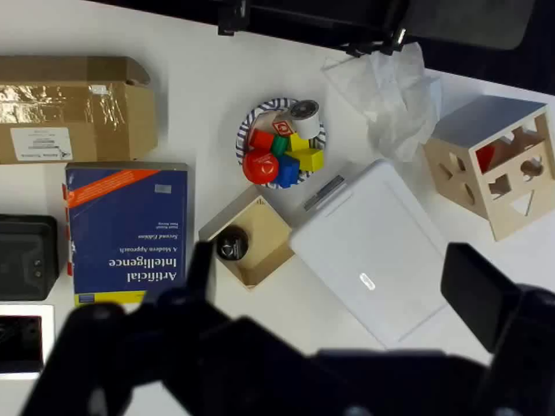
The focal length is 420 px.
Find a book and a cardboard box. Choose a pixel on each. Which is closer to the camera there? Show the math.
Book: pixel (127, 231), depth ≈ 69.5 cm
Cardboard box: pixel (44, 115), depth ≈ 59.5 cm
Depths: 59.5 < 69.5
Closer to the camera: cardboard box
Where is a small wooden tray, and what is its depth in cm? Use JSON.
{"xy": [269, 233], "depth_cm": 78.2}
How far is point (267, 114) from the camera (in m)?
0.69
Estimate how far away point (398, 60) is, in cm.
70.6
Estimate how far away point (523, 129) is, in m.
0.71
